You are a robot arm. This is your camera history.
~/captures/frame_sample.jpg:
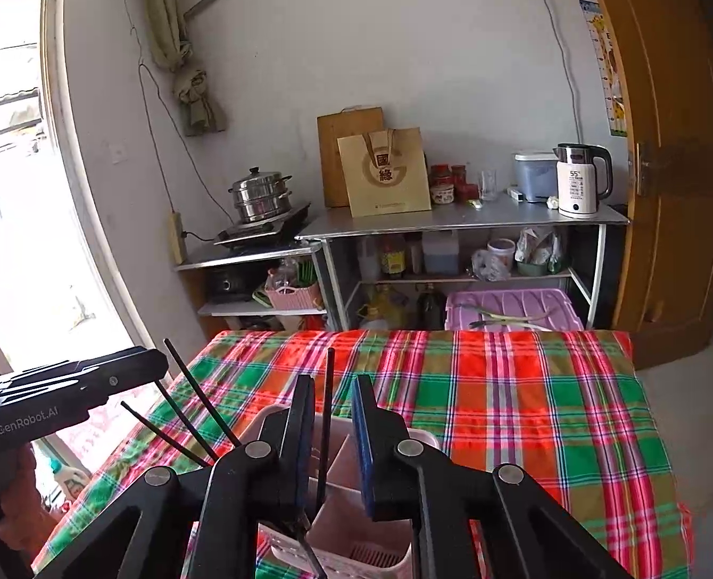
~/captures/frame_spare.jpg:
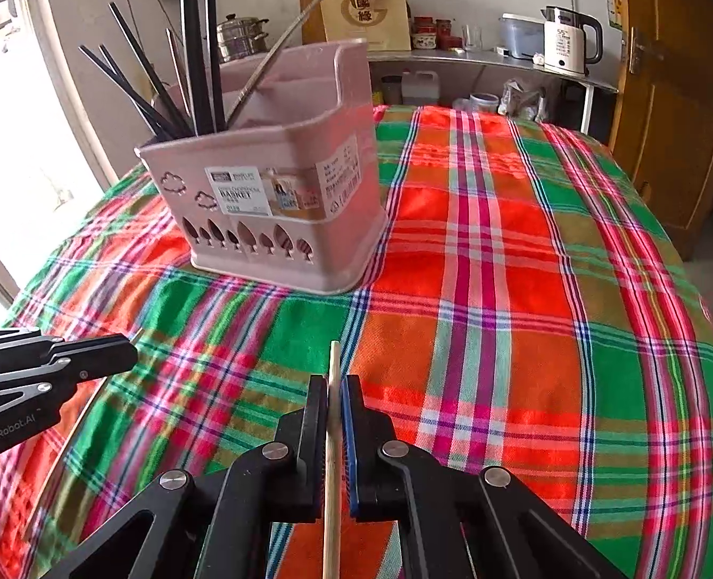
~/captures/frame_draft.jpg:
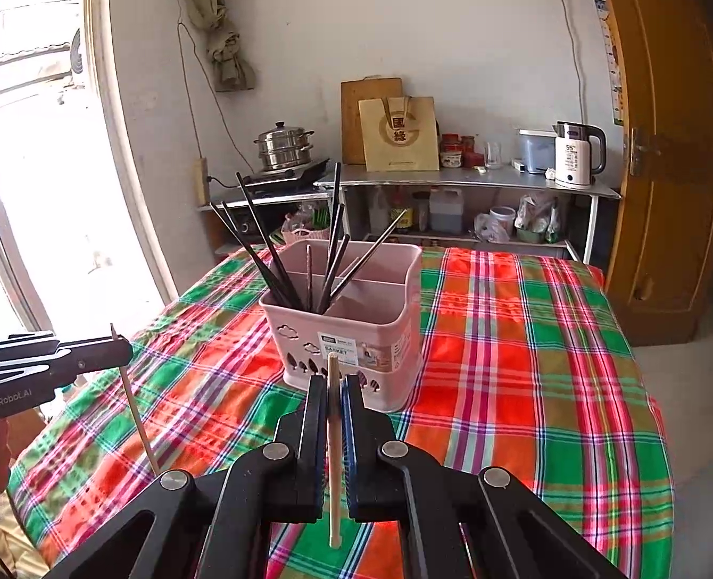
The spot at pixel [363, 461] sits 7.5 cm from the camera.
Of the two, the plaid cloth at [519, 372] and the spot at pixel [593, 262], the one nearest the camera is the plaid cloth at [519, 372].
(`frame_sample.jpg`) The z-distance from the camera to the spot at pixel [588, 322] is 103.2 cm.
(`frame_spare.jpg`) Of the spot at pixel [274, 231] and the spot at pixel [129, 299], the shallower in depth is the spot at pixel [274, 231].
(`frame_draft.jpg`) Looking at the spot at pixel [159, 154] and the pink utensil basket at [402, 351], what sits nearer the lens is the pink utensil basket at [402, 351].
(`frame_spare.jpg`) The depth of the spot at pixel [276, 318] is 19.7 cm.
